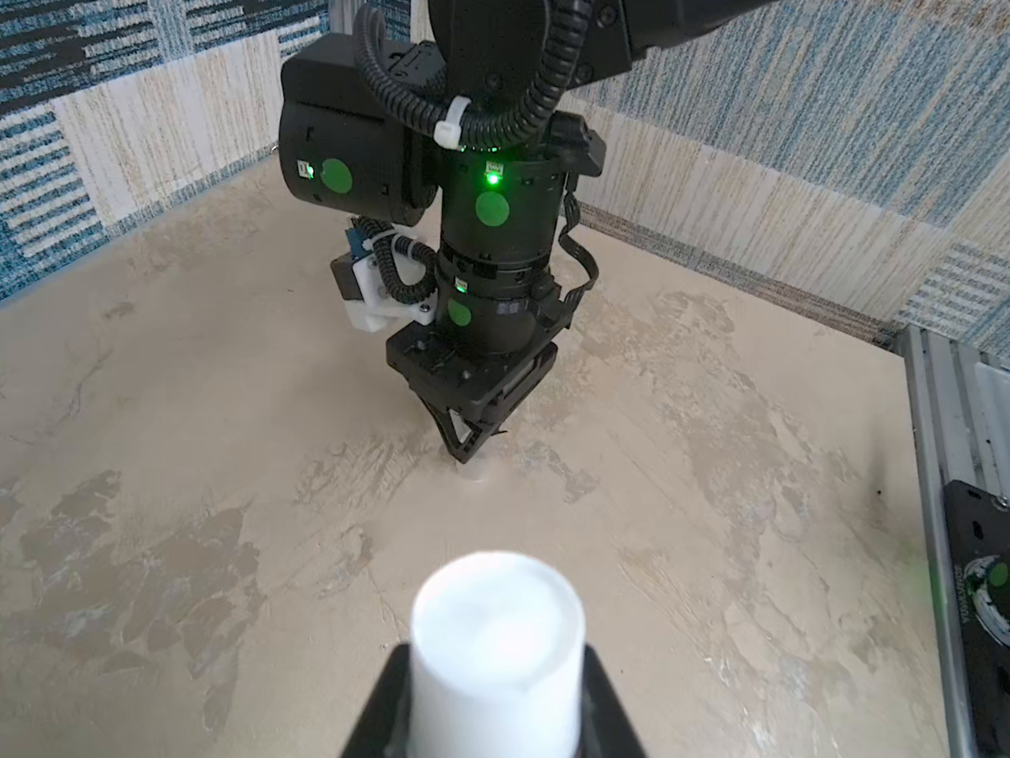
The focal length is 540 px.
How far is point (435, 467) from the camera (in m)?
0.39
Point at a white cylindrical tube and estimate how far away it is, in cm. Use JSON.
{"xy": [496, 662], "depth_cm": 6.6}
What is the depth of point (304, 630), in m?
0.30
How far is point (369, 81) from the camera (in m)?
0.22
